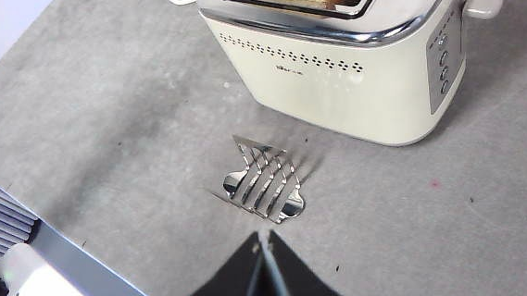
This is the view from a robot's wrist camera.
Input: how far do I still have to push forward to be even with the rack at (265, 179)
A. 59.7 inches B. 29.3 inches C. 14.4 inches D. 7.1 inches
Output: C.
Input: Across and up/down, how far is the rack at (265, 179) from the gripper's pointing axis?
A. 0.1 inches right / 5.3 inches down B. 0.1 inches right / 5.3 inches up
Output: A.
